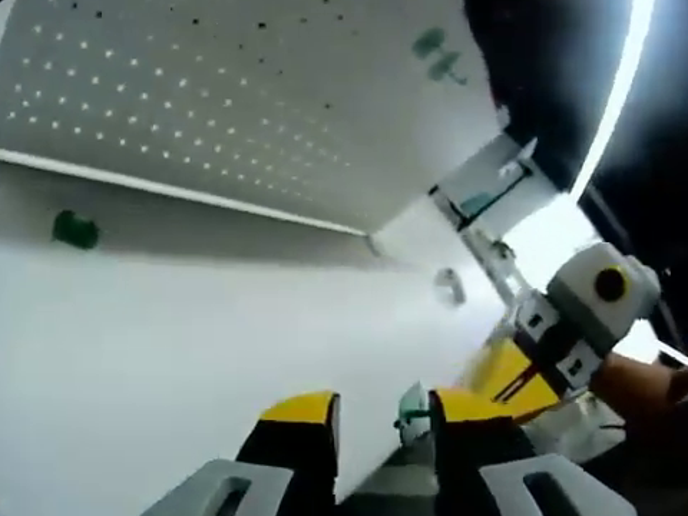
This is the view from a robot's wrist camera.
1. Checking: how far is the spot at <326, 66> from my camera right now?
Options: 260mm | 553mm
260mm
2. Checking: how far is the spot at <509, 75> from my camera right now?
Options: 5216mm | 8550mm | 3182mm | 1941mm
3182mm
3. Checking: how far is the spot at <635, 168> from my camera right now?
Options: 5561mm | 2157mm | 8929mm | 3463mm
2157mm
